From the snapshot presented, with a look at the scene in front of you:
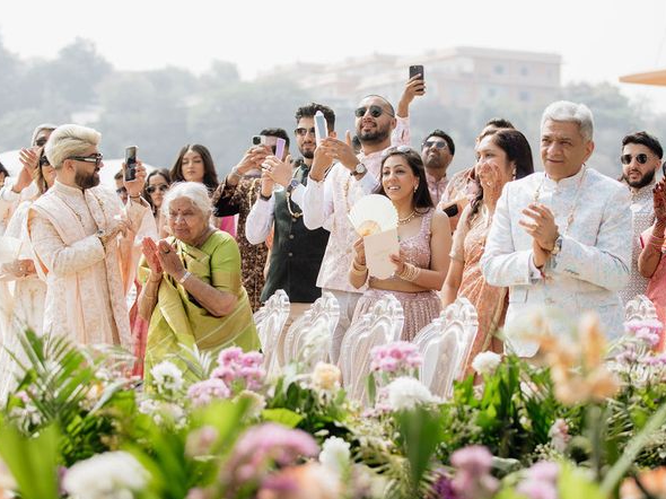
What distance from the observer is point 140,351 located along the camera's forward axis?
10367mm

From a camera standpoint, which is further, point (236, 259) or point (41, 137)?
point (41, 137)

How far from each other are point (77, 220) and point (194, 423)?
5515 millimetres

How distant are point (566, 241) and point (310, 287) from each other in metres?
3.85

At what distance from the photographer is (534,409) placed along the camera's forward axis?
187 inches

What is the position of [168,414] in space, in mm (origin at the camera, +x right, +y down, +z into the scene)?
(-344, 347, 4167)

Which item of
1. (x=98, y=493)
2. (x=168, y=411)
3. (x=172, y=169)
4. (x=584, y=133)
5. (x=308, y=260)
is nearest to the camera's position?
(x=98, y=493)

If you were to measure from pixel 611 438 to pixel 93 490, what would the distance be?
78.6 inches

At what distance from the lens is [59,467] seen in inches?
156

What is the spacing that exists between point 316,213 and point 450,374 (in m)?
3.22

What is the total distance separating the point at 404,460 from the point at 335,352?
433cm

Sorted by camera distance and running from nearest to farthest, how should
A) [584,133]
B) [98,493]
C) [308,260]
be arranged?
[98,493] < [584,133] < [308,260]

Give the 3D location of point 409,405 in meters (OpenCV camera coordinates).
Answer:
(0.17, 0.35, 4.39)

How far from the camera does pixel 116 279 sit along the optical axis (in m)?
9.31

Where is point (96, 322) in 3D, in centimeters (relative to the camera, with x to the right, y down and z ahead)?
(-109, 34, 915)

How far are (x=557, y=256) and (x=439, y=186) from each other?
4842mm

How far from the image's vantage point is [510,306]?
687cm

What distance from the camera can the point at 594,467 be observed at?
3086 millimetres

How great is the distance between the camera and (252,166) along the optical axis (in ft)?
35.3

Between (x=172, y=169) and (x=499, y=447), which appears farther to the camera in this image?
(x=172, y=169)

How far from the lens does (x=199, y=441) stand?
9.61 ft

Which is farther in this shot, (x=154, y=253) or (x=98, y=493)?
(x=154, y=253)

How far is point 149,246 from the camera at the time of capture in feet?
25.6
